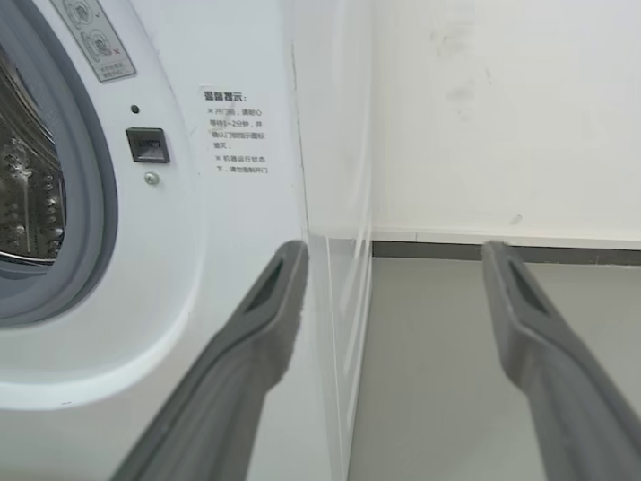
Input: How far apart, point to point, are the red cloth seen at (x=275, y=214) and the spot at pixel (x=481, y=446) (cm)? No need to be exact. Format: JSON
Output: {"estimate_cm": null}
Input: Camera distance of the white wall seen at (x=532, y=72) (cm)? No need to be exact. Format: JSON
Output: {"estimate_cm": 75}
